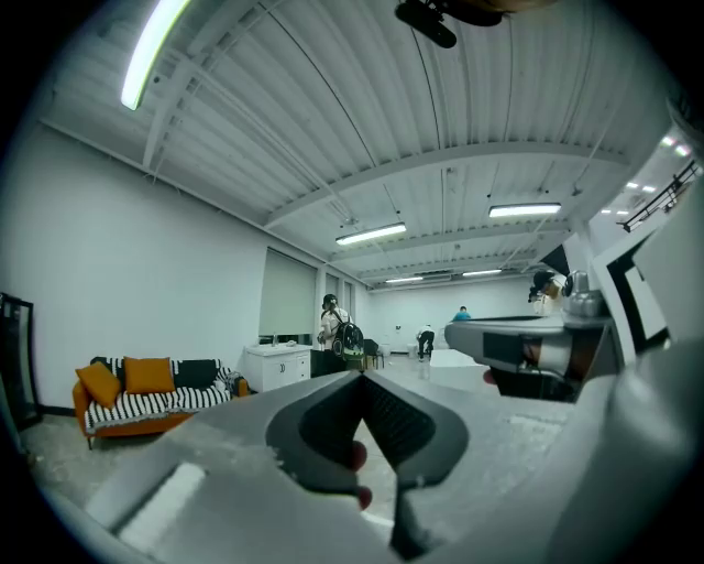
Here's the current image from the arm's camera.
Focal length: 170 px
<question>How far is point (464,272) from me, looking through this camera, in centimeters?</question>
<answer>407.4 cm</answer>
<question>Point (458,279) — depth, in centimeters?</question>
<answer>438.5 cm</answer>
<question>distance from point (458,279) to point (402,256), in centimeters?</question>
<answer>204.6 cm</answer>
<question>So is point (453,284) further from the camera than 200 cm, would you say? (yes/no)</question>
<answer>yes</answer>
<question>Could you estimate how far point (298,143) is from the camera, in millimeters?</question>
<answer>1263 mm</answer>
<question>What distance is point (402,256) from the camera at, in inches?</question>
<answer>149.0 in</answer>
